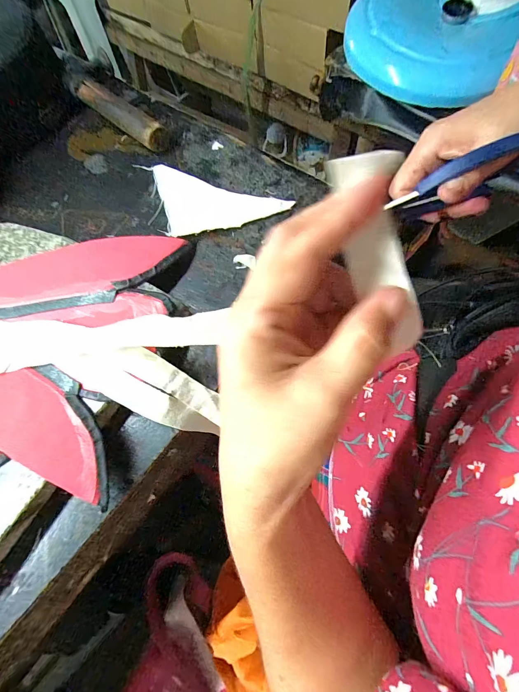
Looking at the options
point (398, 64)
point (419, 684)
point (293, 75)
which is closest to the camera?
point (419, 684)

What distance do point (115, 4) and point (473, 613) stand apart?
1597 mm

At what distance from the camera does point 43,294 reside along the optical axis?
0.956ft

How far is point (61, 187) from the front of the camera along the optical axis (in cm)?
37.6

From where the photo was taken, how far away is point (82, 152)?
1.284 feet

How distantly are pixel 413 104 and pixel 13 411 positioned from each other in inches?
24.65

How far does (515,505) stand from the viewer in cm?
16.2

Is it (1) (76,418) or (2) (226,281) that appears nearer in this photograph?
(1) (76,418)

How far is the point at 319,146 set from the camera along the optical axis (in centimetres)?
95.5

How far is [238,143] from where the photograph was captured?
363 millimetres

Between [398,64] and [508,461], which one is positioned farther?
[398,64]

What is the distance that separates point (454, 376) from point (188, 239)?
0.263 metres

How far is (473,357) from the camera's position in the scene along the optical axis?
0.272 m

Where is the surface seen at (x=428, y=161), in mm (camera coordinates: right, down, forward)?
(127, -139, 248)

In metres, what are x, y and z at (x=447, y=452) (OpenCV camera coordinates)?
(0.130, 0.074, 0.229)

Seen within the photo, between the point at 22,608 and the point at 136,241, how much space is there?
0.295 metres

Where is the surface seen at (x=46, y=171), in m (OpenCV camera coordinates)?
(-0.251, -0.205, 0.388)

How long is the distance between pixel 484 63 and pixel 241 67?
25.04 inches

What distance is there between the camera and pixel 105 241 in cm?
31.1

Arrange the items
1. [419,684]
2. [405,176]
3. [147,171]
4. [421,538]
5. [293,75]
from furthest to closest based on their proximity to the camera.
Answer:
[293,75], [147,171], [405,176], [421,538], [419,684]

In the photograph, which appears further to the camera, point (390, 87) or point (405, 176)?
point (390, 87)

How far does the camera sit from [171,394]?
254 millimetres

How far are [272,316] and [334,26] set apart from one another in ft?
2.561
